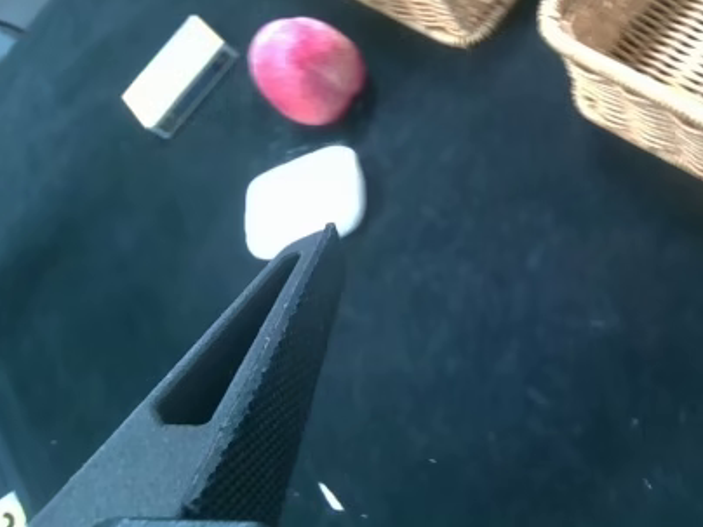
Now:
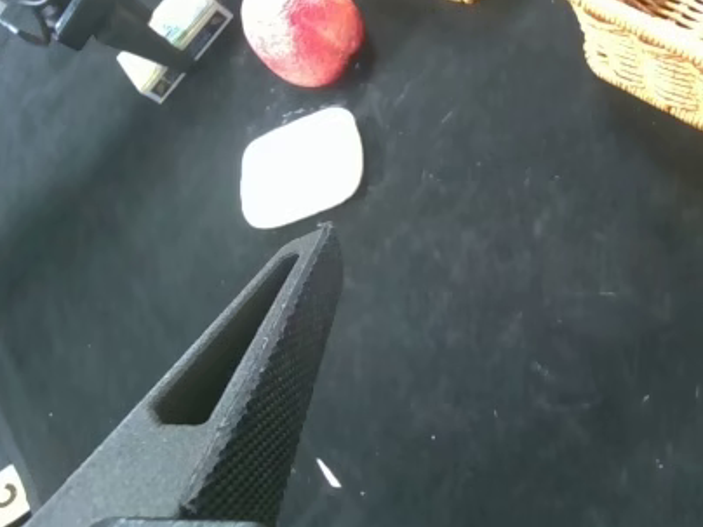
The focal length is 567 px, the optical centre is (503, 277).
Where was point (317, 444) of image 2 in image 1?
[319, 468]
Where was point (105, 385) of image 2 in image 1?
[108, 413]
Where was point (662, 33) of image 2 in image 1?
[642, 85]
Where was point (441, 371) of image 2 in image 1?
[439, 397]
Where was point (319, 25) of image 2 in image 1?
[323, 68]
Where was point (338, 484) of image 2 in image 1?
[340, 507]
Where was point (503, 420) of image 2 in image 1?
[500, 444]
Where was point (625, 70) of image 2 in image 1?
[611, 114]
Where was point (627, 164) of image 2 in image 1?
[614, 201]
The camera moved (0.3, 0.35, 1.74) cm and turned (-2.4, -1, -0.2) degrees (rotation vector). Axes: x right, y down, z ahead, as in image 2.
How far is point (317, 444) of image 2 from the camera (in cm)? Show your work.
Match in image 1: (319, 468)
Lens distortion: small
Corrected for the turn = (319, 468) rotated by (2.4, 1, 0.2) degrees = (332, 440)
Disparity in x = 332 − 317 = 15 px
Pixels from centre = 332 − 503 = -171 px
Depth = (focal length × move right − pixels from centre × move ahead) ÷ disparity = (567 × 0.3 − (-171) × 1.74) ÷ 15 = (170.1 − (-297.54)) ÷ 15 = 467.64 ÷ 15 = 31.2 cm
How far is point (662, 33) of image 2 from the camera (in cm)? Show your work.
Match in image 1: (642, 85)
Lens distortion: small
Corrected for the turn = (642, 85) rotated by (2.4, 1, 0.2) degrees = (655, 58)
Disparity in y = 58 − 33 = 25 px
Pixels from centre = 58 − 277 = -219 px
Depth = (focal length × move down − pixels from centre × move ahead) ÷ disparity = (567 × 0.35 − (-219) × 1.74) ÷ 25 = (198.45 − (-381.06)) ÷ 25 = 579.51 ÷ 25 = 23.2 cm
